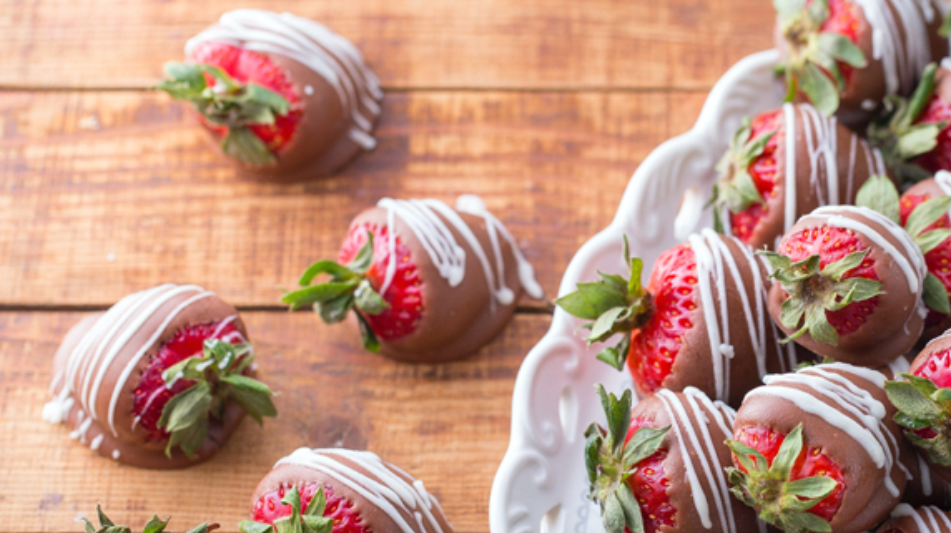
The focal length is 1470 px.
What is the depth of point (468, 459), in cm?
29.3
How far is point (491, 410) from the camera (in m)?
0.30
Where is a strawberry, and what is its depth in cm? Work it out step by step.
Pixel: (238, 100)
Opposite edges: (172, 62), (291, 136)
Span in the image = sqrt((291 - 172)^2 + (136 - 62)^2) = 140 px
True span ≈ 2.9 cm
Distance = focal length * true span / span in the image = 1470 * 2.9 / 140 = 30.4 cm
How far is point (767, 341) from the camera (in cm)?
25.5
